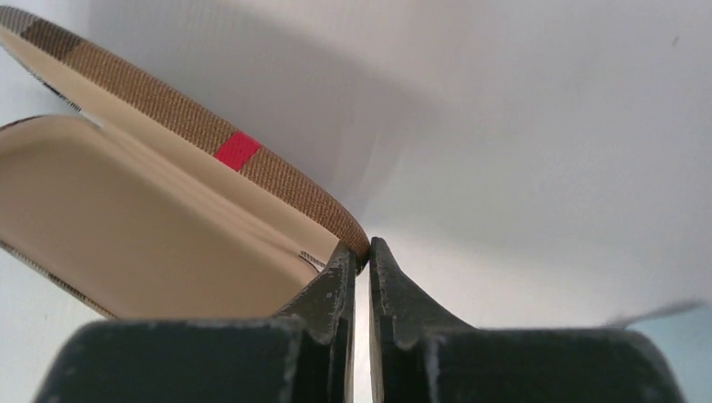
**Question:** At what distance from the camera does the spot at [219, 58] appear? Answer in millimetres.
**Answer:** around 182 millimetres

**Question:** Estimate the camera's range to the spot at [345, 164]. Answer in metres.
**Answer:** around 0.185 metres

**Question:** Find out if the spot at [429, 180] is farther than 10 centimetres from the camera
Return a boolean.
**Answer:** true

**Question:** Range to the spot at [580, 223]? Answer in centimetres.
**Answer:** around 17.9 centimetres

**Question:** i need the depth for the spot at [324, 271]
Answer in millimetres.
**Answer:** around 106 millimetres

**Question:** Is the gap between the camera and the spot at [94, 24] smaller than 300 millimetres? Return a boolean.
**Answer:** true

